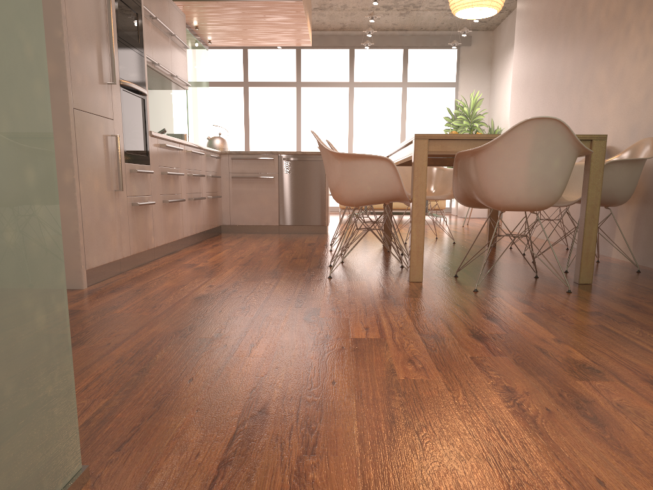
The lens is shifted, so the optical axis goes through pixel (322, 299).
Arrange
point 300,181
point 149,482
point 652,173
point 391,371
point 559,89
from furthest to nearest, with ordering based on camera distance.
point 300,181, point 559,89, point 652,173, point 391,371, point 149,482

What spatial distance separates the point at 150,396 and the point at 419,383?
2.36 ft

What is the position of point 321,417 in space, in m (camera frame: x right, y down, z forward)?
(0.00, 0.28, 1.32)

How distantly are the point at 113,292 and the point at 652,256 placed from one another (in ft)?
11.3

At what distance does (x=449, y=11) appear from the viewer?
30.9 feet

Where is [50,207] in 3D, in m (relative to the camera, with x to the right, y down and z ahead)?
(-0.44, -0.15, 0.90)

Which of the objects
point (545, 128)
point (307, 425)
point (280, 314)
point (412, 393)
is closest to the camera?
point (307, 425)

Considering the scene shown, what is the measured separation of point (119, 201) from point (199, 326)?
62.2 inches

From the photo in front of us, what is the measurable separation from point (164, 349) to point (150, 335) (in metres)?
0.21

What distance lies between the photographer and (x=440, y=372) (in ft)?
5.40

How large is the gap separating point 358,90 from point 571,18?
6034 millimetres

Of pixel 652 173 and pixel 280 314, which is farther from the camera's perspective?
pixel 652 173

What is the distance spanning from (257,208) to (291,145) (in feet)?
17.1

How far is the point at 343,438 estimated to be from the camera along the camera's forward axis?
1215 millimetres

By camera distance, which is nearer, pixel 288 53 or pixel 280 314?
pixel 280 314

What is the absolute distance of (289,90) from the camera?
10892 mm

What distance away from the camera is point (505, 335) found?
206cm

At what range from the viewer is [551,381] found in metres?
1.58

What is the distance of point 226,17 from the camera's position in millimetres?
7154

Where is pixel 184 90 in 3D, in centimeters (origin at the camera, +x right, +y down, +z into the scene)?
(-268, -406, 1095)

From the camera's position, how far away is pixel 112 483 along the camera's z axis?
1.03 m

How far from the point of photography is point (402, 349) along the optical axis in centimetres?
187

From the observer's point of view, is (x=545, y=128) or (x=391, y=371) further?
(x=545, y=128)
